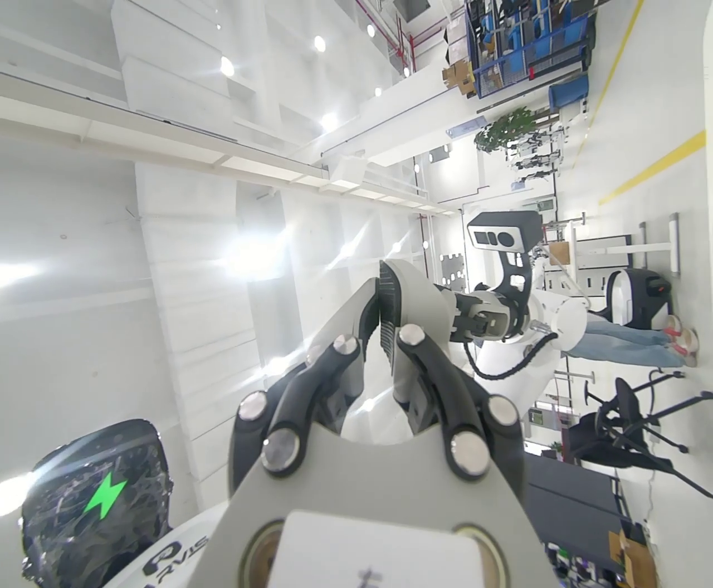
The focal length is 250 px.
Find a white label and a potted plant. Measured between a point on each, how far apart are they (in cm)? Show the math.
White label: pixel (323, 550), depth ≈ 4.5 cm
Potted plant: pixel (518, 123), depth ≈ 476.8 cm
Gap in the image plane ≈ 402.4 cm
Depth gap = 476.8 - 4.5 = 472.3 cm
Total distance = √(gap in the image plane² + depth gap²) = √(402.4² + 472.3²) = 620.5 cm
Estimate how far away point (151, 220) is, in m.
3.784
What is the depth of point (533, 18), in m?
3.357
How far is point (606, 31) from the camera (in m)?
2.957
